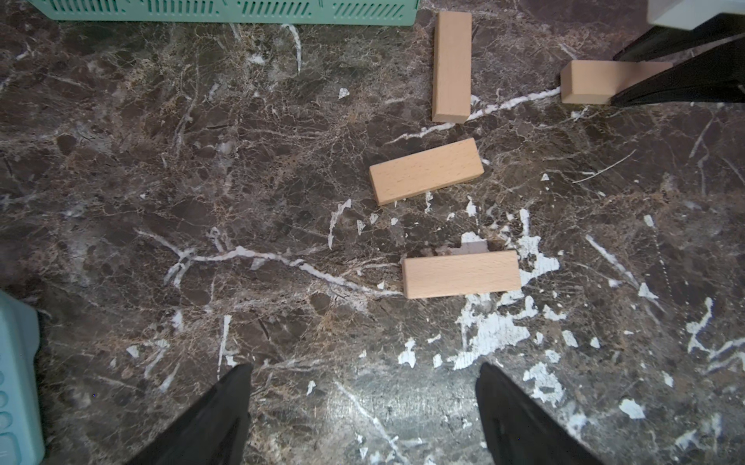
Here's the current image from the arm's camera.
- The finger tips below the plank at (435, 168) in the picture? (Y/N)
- Y
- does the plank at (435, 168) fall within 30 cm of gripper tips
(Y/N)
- Y
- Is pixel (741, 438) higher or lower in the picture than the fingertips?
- lower
